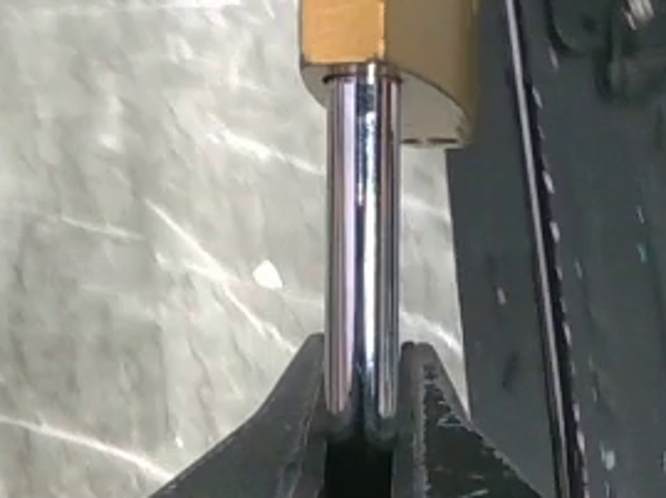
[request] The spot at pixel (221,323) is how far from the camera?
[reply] 14 inches.
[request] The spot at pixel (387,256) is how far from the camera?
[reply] 4 inches.
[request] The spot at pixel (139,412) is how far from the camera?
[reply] 14 inches.
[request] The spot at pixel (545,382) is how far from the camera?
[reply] 15 inches.
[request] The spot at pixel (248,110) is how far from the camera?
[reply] 15 inches.
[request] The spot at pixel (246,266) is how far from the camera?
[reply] 15 inches.
